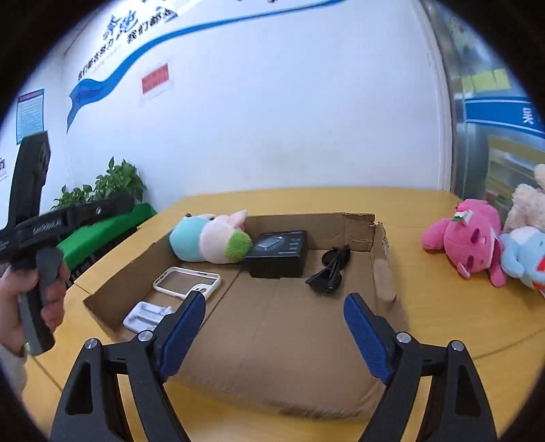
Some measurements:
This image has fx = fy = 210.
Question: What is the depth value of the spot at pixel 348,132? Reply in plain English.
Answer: It's roughly 74.2 cm from the lens.

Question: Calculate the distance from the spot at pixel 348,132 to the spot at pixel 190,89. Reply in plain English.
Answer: They're about 78.2 cm apart.

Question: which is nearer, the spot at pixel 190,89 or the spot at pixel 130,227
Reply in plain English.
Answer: The spot at pixel 190,89, it seems.

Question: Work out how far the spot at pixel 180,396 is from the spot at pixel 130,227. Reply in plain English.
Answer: That's roughly 122.7 cm.

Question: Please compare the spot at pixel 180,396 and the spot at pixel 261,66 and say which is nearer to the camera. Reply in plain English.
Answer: The spot at pixel 180,396 is the nearer one.

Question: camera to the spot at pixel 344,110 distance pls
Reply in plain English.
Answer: About 70.2 cm.

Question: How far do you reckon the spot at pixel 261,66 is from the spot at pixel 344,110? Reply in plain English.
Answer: They're about 40.6 cm apart.

